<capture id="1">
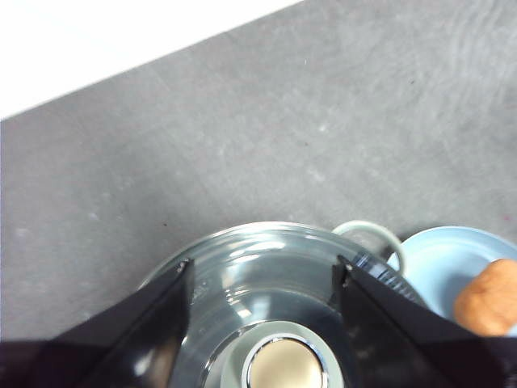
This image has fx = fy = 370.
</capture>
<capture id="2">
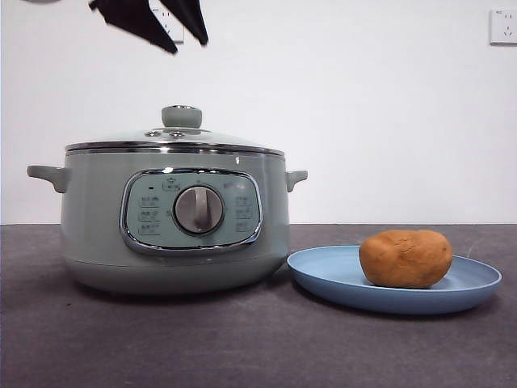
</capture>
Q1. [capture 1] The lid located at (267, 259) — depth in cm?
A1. 30 centimeters

